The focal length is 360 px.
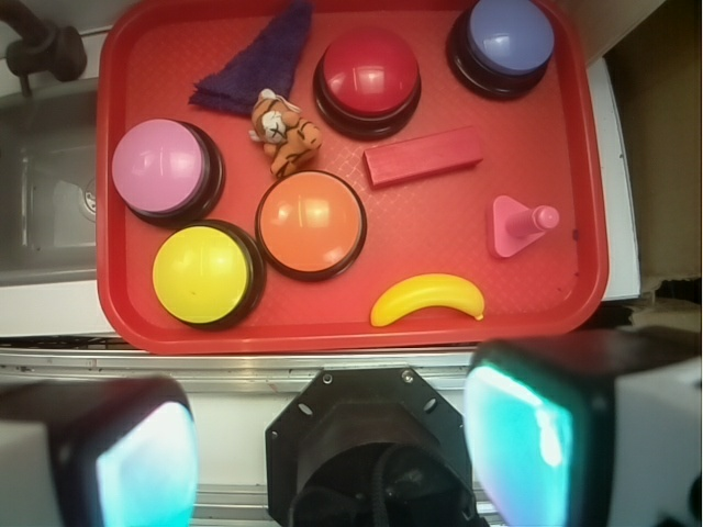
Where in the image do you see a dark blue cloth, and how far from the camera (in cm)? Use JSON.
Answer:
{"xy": [264, 55], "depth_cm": 27.8}

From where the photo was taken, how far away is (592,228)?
0.283m

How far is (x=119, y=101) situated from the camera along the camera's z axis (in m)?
0.288

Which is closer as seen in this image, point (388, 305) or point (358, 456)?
point (358, 456)

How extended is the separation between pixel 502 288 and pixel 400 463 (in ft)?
0.563

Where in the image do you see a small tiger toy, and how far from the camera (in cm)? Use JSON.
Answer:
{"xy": [282, 133], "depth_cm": 26.1}

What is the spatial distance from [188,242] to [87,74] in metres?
0.192

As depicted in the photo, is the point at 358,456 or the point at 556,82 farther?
the point at 556,82

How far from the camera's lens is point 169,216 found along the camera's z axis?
0.274 m

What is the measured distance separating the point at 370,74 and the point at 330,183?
87 millimetres

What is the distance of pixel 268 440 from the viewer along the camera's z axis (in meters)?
0.261

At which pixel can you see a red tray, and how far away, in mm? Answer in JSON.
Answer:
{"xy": [572, 166], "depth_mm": 294}

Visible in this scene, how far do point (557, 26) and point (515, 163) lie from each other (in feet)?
0.411

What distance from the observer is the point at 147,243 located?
289mm

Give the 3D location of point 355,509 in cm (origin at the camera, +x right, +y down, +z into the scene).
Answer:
(1.1, 12.7, 18.5)

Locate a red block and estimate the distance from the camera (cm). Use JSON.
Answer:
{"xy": [424, 156], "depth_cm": 28.1}

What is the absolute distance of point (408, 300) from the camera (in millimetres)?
270

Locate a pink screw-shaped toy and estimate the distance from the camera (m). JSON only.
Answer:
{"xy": [517, 222], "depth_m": 0.263}

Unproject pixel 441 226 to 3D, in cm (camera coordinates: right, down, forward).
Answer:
(8.7, -3.4, 29.2)

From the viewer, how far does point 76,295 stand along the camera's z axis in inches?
11.21

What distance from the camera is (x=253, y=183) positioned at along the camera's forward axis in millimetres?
291

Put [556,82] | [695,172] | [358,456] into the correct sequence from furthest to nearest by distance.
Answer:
[556,82]
[695,172]
[358,456]
